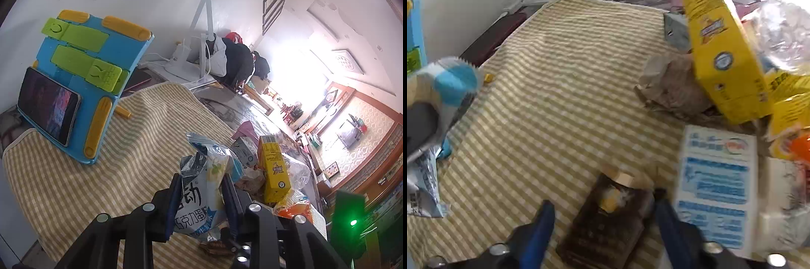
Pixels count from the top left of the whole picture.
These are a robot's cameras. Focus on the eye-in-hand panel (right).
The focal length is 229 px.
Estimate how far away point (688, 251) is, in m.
0.075
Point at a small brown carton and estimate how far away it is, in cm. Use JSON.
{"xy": [604, 229], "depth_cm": 14.4}
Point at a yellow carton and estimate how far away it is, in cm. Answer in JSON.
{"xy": [723, 51], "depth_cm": 10.7}
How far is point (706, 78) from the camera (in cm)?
11.4
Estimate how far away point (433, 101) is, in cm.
7.4
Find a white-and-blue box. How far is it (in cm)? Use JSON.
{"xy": [716, 189], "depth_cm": 12.0}
